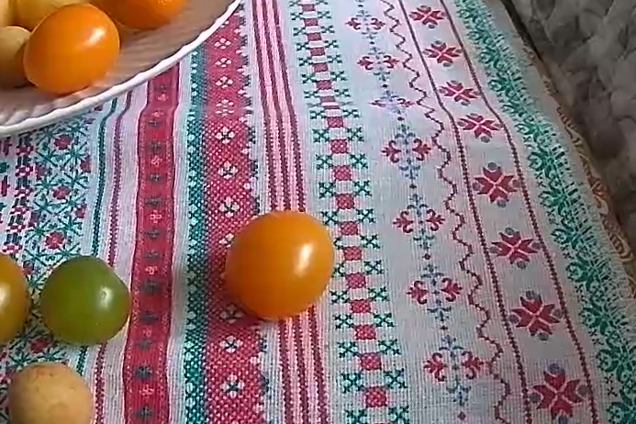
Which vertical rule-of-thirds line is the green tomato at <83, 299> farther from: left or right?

right

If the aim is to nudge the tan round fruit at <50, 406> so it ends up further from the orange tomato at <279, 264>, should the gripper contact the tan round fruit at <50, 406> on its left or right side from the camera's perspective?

right

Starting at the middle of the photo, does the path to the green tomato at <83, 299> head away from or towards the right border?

away from

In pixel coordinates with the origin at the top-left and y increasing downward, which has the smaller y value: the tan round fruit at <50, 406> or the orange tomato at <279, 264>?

the orange tomato

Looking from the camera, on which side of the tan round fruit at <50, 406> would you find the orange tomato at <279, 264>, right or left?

right

